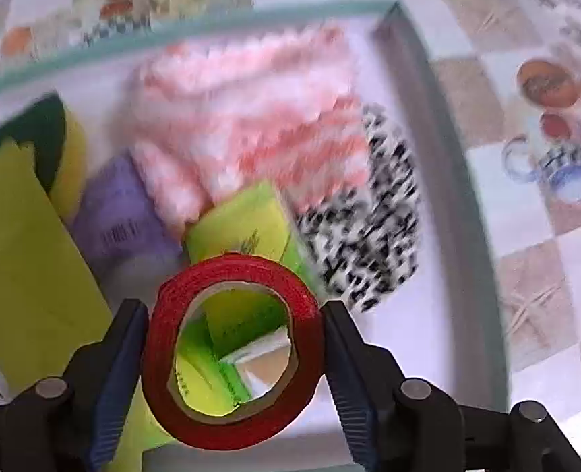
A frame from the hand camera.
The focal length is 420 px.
<question>How far is the green packet located at (x=247, y=224) from where the picture was taken, in centimetres?</question>
<answer>16.8</answer>
<question>Tell me if the red tape roll located at (x=230, y=319) is nearer to the camera than 7cm. Write 1 for yes and 0 for no.</question>
<answer>0</answer>
<question>Can you tell if the point at (x=360, y=247) is more than 30cm away from the camera? Write 1 for yes and 0 for no.</question>
<answer>0</answer>
<question>The point at (x=501, y=247) is how far from the green packet located at (x=247, y=224), in centimetres?</question>
<answer>13.7</answer>
<question>I'd like the distance from the camera to the point at (x=26, y=338). (in centimetres)</question>
<answer>14.7</answer>
